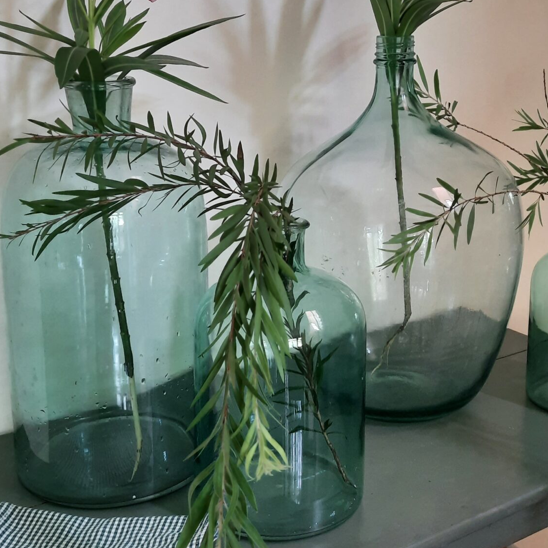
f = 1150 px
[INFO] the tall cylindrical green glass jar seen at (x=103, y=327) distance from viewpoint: 106.5 cm
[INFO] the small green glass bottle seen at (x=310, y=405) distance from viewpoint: 101.0 cm
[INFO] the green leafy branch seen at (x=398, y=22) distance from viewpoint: 116.8 cm
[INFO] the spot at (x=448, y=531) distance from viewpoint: 100.4 cm
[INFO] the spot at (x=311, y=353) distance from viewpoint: 100.1 cm
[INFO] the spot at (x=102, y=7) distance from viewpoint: 104.8 cm
